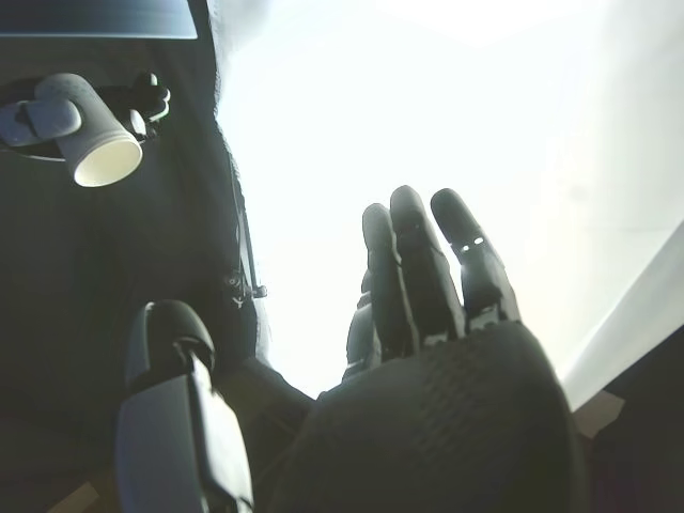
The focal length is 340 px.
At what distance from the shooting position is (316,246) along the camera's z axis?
473 mm

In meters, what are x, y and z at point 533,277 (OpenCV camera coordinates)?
(0.153, 0.015, 0.302)

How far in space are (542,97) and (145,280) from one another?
2.090ft

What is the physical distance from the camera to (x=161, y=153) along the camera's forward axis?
19.29 inches

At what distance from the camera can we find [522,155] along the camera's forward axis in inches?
10.45

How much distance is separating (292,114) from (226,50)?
12.6 centimetres

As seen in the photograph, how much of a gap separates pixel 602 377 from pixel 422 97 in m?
0.302

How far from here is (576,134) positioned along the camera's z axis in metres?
0.237

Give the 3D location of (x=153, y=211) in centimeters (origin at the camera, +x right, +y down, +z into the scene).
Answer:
(-33.9, -7.9, 53.0)

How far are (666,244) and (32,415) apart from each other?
92.2 cm

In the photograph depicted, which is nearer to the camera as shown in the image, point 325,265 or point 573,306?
point 573,306

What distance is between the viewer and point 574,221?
0.261 metres

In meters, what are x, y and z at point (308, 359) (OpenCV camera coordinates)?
(-0.106, 0.188, 0.636)

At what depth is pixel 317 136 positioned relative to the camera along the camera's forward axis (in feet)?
1.265

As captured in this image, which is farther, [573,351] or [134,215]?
[134,215]

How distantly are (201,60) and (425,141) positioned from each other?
32.8 centimetres

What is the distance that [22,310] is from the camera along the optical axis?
0.516m

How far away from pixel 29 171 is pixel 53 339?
0.284m

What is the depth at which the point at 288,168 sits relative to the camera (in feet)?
1.436

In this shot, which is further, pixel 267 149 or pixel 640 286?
pixel 267 149

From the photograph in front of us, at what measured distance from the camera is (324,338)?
1.869 ft
